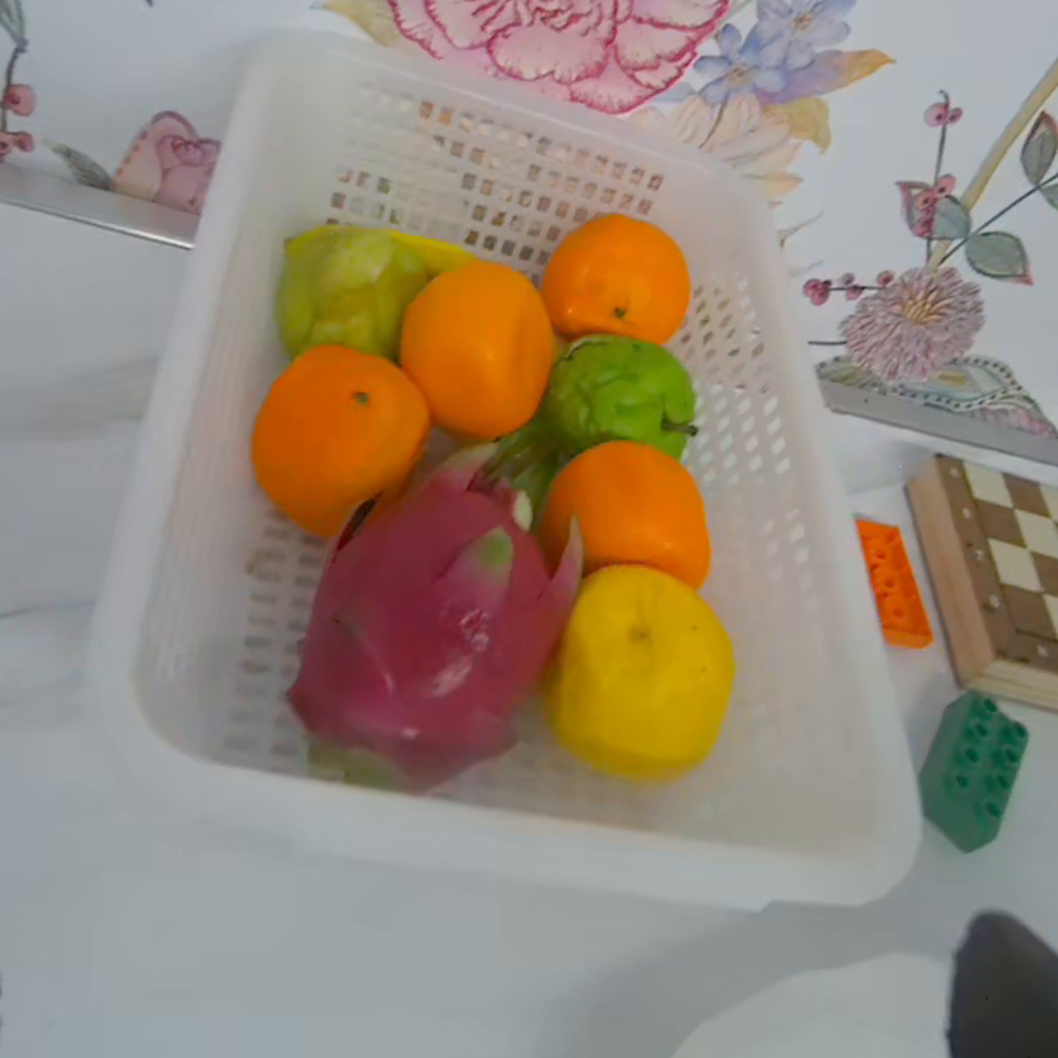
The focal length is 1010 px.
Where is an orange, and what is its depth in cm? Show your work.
Pixel: (341, 418)
Edge pixels: (271, 501), (401, 371)
Size in pixels = √((401 - 271)² + (501 - 371)²) = 184 px
Actual size ≈ 7.4 cm
Depth = focal length × actual size / size in pixels = 1010 × 7.4 / 184 = 40.6 cm
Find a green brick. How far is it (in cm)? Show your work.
Pixel: (983, 738)
Edge pixels: (948, 838), (994, 701)
Size in pixels = √((994 - 948)² + (838 - 701)²) = 145 px
Actual size ≈ 6.5 cm
Depth = focal length × actual size / size in pixels = 1010 × 6.5 / 145 = 45.3 cm
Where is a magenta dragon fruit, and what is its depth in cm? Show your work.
Pixel: (442, 600)
Edge pixels: (323, 574), (543, 668)
Size in pixels = √((543 - 323)² + (668 - 574)²) = 239 px
Actual size ≈ 8.2 cm
Depth = focal length × actual size / size in pixels = 1010 × 8.2 / 239 = 34.7 cm
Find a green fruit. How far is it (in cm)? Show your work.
Pixel: (622, 394)
Edge pixels: (547, 392), (695, 396)
Size in pixels = √((695 - 547)² + (396 - 392)²) = 148 px
Actual size ≈ 6.8 cm
Depth = focal length × actual size / size in pixels = 1010 × 6.8 / 148 = 46.4 cm
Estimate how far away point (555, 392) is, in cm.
47.1
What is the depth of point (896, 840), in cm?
31.7
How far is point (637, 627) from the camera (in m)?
0.373
